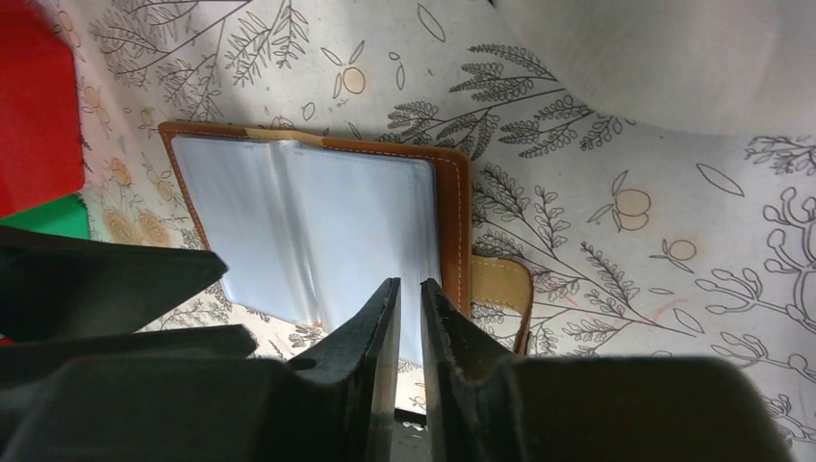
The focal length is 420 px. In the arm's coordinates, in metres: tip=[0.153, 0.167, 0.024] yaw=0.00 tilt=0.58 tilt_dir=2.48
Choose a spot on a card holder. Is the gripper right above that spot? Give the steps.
Card holder: at (437, 167)
Where the gripper would land: (427, 265)
Gap right in the picture ≈ 0.001 m
Gap up in the picture ≈ 0.038 m
Picture right, in the arm's axes = (cos(yaw), sin(yaw)) = (cos(0.00), sin(0.00)) = (1.000, 0.000)
Picture up, in the arm's axes = (-sin(yaw), cos(yaw)) = (0.000, 1.000)
Move = gap right × picture right + gap up × picture up = 0.001 × (1.000, 0.000) + 0.038 × (0.000, 1.000) = (0.001, 0.038) m
Target = tip + move = (0.153, 0.167) + (0.001, 0.038) = (0.154, 0.205) m
Length of the move = √(0.001² + 0.038²) = 0.038 m
Lined up (within 0.02 m)? 0.038 ≥ 0.02, so no
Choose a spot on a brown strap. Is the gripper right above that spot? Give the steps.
Brown strap: at (499, 276)
Where the gripper would land: (427, 265)
Gap right in the picture ≈ 0.026 m
Gap up in the picture ≈ -0.001 m
Picture right, in the arm's axes = (cos(yaw), sin(yaw)) = (cos(0.00), sin(0.00)) = (1.000, 0.000)
Picture up, in the arm's axes = (-sin(yaw), cos(yaw)) = (0.000, 1.000)
Move = gap right × picture right + gap up × picture up = 0.026 × (1.000, 0.000) + (-0.001) × (0.000, 1.000) = (0.026, -0.001) m
Target = tip + move = (0.153, 0.167) + (0.026, -0.001) = (0.179, 0.166) m
Length of the move = √(0.026² + (-0.001)²) = 0.026 m
Lined up (within 0.02 m)? 0.026 ≥ 0.02, so no
